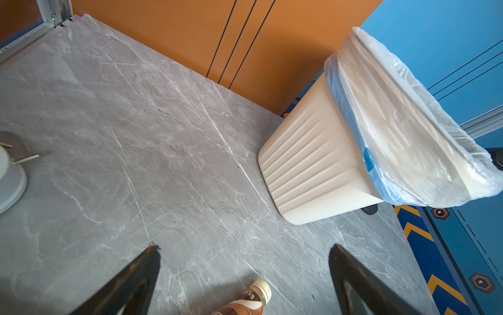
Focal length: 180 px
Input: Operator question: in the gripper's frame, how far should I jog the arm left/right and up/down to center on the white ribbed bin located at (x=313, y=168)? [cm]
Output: 12.1 right; 7.1 down
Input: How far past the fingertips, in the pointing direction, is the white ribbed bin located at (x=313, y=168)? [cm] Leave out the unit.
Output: 20.1
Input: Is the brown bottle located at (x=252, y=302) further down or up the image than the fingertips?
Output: down
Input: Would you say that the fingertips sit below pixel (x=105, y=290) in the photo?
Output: no
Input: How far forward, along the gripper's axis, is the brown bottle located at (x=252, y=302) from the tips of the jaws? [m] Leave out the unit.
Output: 0.077
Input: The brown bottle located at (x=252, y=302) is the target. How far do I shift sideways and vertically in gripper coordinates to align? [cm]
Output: 1.2 right; 20.4 down
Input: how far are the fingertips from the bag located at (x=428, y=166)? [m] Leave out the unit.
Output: 0.215
